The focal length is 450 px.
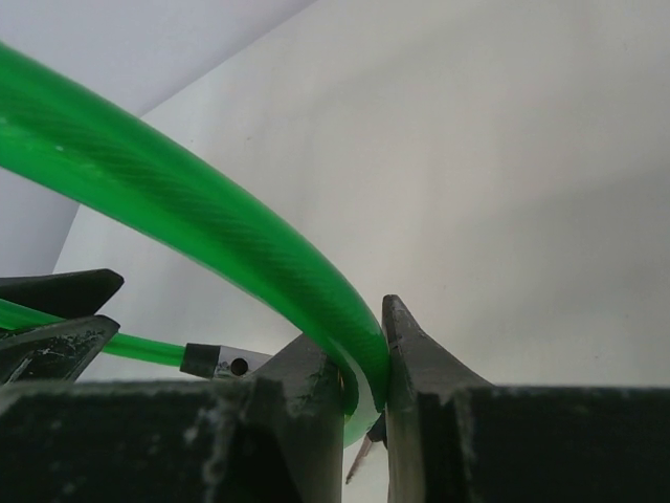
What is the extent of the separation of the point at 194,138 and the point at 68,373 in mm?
415

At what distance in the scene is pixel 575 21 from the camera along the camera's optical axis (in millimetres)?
285

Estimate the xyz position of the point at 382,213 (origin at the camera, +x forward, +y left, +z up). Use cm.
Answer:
(32.8, -3.5, 2.8)

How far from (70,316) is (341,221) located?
0.619 feet

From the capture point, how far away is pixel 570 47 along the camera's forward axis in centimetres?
27.9

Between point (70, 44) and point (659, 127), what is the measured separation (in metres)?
0.725

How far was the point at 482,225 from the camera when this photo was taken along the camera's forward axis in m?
0.270

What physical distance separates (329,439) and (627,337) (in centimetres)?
17.9

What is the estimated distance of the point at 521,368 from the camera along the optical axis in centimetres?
22.2

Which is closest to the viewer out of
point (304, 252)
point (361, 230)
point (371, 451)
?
point (304, 252)

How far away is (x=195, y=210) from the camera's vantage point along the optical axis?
2.36 inches

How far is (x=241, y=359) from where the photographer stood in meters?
0.242

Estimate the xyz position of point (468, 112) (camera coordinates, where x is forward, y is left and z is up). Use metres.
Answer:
(0.314, -0.095, 0.099)

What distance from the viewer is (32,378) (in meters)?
0.231

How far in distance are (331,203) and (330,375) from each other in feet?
0.951

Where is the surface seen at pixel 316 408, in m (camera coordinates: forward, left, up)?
(0.066, 0.003, -0.023)

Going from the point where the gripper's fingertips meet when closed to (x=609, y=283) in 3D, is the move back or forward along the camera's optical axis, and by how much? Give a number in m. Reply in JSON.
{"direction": "forward", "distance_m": 0.061}

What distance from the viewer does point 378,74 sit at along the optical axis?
0.398 m

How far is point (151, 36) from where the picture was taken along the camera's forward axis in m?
0.624

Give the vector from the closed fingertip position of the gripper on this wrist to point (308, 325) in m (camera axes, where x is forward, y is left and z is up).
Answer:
(-0.071, 0.015, 0.005)

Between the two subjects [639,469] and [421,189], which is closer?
[639,469]

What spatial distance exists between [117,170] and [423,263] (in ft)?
0.809

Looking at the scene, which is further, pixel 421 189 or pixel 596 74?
pixel 421 189

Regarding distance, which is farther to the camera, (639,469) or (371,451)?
(371,451)

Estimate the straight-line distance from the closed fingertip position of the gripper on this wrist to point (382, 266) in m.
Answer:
0.161

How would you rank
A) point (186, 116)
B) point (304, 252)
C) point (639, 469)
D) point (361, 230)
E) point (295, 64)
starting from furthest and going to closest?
1. point (186, 116)
2. point (295, 64)
3. point (361, 230)
4. point (304, 252)
5. point (639, 469)

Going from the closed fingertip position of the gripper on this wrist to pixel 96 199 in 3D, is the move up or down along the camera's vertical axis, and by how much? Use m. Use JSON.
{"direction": "up", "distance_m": 0.024}
